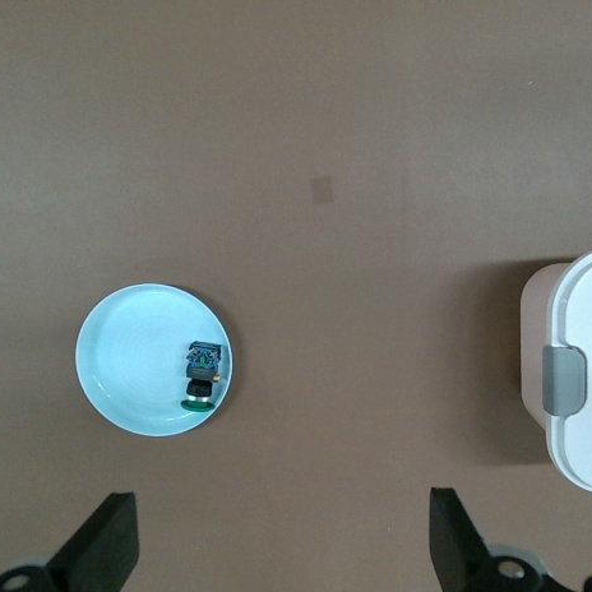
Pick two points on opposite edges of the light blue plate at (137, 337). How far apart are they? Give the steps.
True span ≈ 18.3 cm
Edges: (154, 285), (154, 435)
Apparent span = 435 − 285 = 150 px
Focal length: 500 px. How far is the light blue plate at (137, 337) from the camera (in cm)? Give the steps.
Distance from the camera = focal length × true span / apparent span = 500 × 18.3 / 150 = 61.0 cm
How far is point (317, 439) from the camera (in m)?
0.617
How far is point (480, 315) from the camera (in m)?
0.596
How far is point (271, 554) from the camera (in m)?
0.639
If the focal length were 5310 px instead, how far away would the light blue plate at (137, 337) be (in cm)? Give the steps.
Distance from the camera = focal length × true span / apparent span = 5310 × 18.3 / 150 = 647.8 cm
